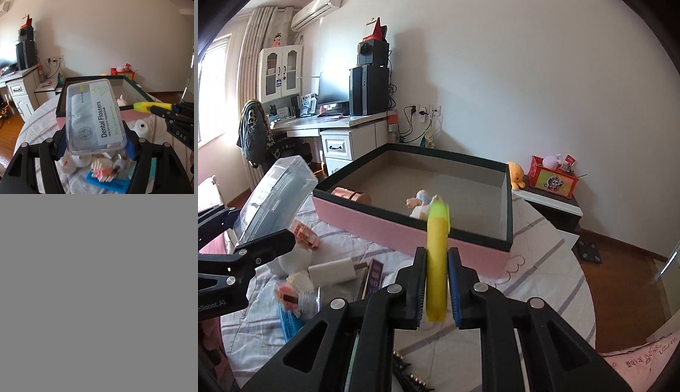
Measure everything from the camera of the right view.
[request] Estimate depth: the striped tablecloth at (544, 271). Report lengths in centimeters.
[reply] Looks like 20.3 cm.
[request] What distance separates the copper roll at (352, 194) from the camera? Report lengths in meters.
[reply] 0.239 m.
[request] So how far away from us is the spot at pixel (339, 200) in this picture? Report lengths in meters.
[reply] It's 0.222 m away.
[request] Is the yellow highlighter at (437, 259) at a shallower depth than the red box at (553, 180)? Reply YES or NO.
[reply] YES
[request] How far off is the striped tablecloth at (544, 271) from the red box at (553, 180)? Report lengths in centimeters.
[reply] ~105.5 cm
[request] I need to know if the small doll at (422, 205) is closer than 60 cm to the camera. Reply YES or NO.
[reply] YES
